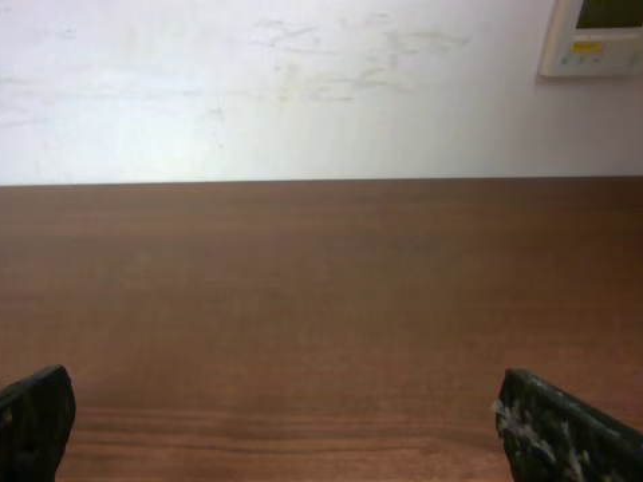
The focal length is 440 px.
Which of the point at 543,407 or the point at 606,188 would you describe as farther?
the point at 606,188

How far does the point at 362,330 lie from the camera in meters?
0.36

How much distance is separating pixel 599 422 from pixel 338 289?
1.105 ft

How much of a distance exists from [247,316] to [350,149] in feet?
1.06

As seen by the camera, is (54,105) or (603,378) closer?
(603,378)

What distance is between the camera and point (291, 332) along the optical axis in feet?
1.16

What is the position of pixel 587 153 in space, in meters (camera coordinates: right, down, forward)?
(0.372, -0.124, 0.639)

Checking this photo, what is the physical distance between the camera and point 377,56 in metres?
0.55

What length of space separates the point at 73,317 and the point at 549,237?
0.49m

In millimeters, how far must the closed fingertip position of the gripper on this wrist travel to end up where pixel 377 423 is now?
212

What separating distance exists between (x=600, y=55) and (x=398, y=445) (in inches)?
21.55

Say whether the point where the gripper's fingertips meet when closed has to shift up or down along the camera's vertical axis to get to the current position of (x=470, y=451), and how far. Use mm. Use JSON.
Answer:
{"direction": "down", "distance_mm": 94}

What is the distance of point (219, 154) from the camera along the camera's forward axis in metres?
0.60

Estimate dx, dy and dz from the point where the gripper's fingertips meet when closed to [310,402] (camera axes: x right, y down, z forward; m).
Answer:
(0.000, 0.075, 0.202)

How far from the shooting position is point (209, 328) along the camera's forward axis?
1.165 feet

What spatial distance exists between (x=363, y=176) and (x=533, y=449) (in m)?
0.56

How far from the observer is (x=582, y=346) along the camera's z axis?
0.35 meters

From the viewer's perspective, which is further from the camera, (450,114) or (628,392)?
(450,114)

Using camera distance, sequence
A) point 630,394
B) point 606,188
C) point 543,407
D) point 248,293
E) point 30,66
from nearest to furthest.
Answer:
point 543,407 < point 630,394 < point 248,293 < point 30,66 < point 606,188

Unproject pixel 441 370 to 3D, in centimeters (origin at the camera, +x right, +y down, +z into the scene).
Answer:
(8.7, 9.5, 32.7)

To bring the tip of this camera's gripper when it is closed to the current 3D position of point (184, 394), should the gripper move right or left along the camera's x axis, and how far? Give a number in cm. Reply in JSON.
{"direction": "left", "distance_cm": 8.8}

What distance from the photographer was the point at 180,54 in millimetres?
527

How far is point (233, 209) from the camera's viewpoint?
1.776 feet

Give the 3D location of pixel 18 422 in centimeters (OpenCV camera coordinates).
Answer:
(-5.4, 3.2, 7.3)

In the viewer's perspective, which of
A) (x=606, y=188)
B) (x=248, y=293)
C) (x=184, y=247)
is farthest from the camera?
(x=606, y=188)

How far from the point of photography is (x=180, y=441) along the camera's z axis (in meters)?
0.27
